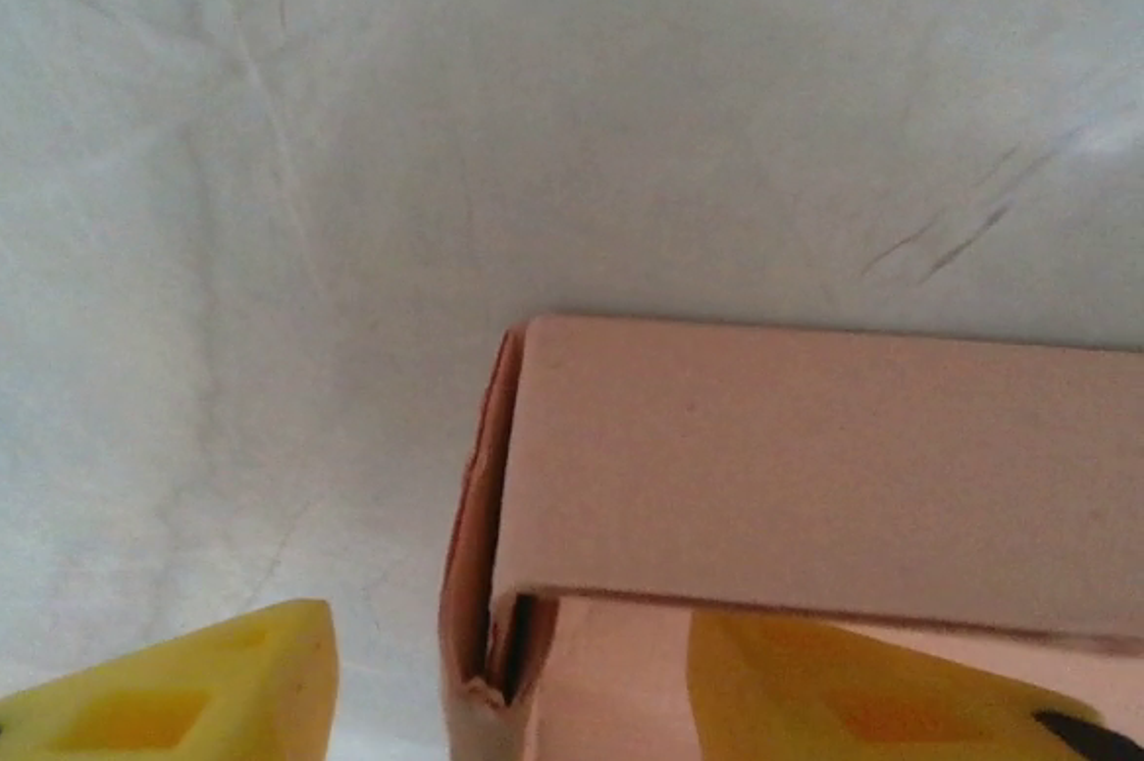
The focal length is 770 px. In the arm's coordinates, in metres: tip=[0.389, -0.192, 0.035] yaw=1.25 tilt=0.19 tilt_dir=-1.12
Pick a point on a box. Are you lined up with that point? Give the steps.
Box: at (666, 467)
Spot straight below the gripper: (526, 539)
Offset right in the image ≈ 0.014 m
Offset up in the image ≈ 0.036 m
Image right, in the arm's axes = (cos(yaw), sin(yaw)) = (cos(1.25), sin(1.25)) = (0.315, 0.949)
Image up, in the arm's axes = (-sin(yaw), cos(yaw)) = (-0.949, 0.315)
Move = offset right × image right + offset up × image up = 0.014 × (0.315, 0.949) + 0.036 × (-0.949, 0.315) = (-0.030, 0.025) m
Goal = tip + move = (0.389, -0.192) + (-0.030, 0.025) = (0.359, -0.167) m
Distance to move = √((-0.030)² + 0.025²) = 0.039 m
Lined up (within 0.02 m)? 0.039 ≥ 0.02, so no
